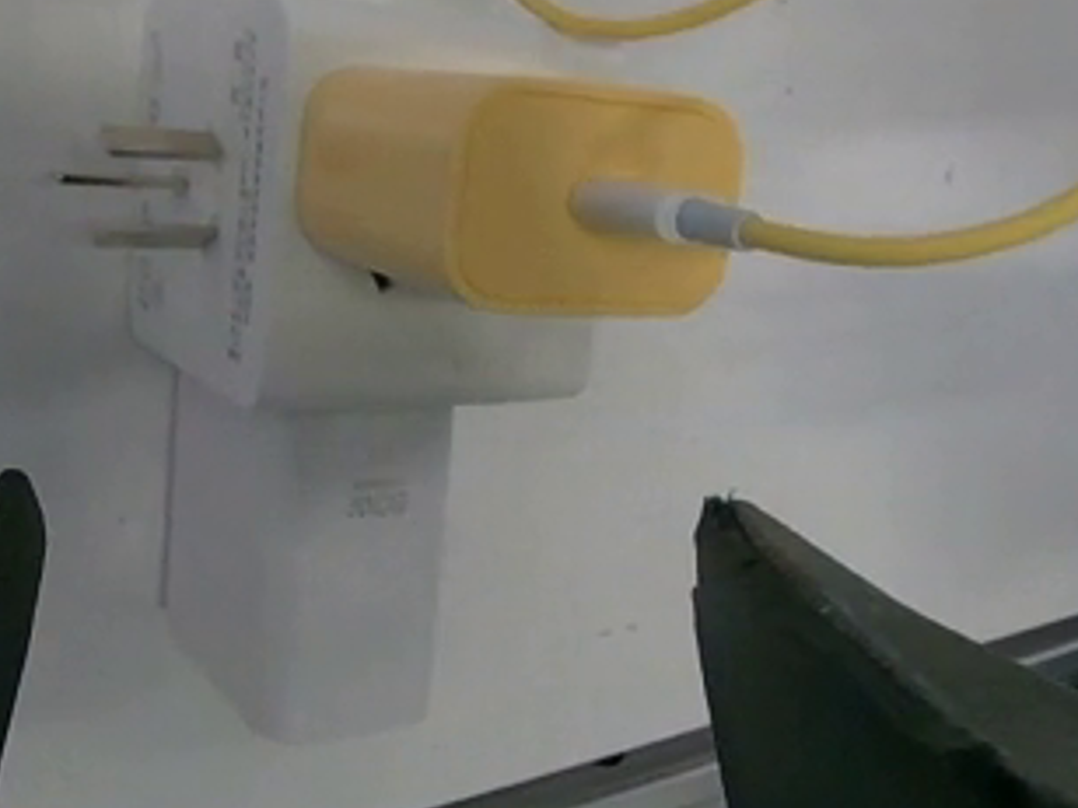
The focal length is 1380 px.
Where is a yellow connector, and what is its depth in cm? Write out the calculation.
Pixel: (449, 183)
Endpoints: (511, 312), (526, 79)
Size in pixels = sqrt((526 - 511)^2 + (312 - 79)^2) = 233 px
Actual size: about 2.7 cm
Distance from the camera = focal length * actual size / size in pixels = 1380 * 2.7 / 233 = 16.0 cm
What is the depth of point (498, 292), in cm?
16.1
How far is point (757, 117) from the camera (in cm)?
30.5
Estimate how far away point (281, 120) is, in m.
0.19
